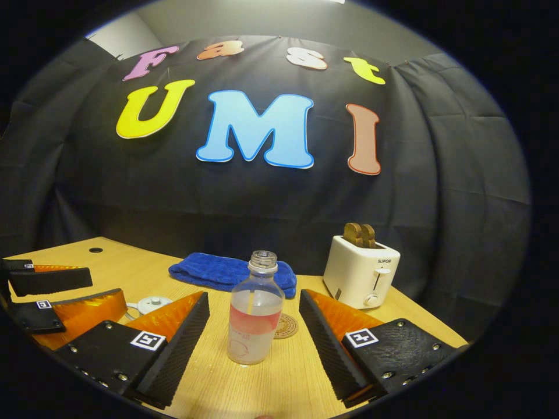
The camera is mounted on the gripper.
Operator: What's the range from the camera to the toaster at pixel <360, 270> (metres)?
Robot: Approximately 0.318 metres.
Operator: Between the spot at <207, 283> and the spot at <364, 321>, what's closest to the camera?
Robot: The spot at <364, 321>.
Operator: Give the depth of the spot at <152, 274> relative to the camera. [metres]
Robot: Approximately 0.356 metres.
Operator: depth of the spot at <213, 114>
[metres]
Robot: Approximately 0.491 metres.
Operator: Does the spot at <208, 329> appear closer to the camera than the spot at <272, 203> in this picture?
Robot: Yes.
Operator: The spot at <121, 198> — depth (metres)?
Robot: Approximately 0.471 metres.
